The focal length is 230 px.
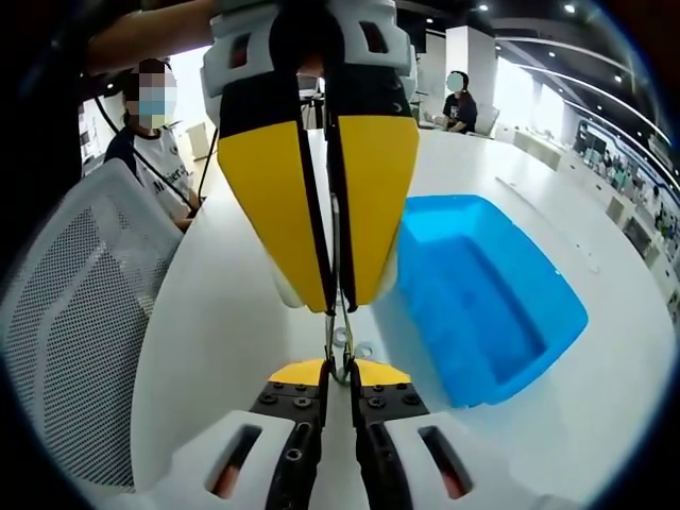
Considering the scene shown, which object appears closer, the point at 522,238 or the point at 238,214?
the point at 522,238

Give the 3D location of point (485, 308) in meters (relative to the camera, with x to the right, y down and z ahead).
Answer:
(0.119, 0.041, 0.157)

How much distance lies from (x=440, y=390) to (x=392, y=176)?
134 millimetres

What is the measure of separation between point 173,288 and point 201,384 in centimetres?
11.3

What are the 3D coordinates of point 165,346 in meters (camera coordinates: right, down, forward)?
(-0.148, 0.073, 0.135)

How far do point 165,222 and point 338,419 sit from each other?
0.293m

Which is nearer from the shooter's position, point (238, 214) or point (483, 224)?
point (483, 224)

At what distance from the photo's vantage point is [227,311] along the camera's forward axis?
0.540 feet

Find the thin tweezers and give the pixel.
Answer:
(337,267)

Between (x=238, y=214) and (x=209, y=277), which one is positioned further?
(x=238, y=214)

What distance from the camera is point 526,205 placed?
0.976ft

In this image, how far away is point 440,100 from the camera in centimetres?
280.9

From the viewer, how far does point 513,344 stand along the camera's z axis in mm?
129

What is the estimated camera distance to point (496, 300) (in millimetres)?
162

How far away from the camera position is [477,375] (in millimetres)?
82

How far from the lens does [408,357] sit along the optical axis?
0.136 m

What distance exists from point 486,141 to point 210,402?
1057mm

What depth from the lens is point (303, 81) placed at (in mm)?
663
